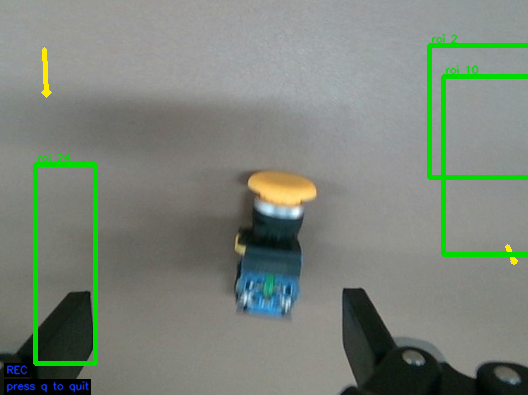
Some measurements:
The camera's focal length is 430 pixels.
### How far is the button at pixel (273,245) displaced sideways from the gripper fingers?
Right 2.8 centimetres

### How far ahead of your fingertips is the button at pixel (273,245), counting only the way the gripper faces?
7.4 centimetres

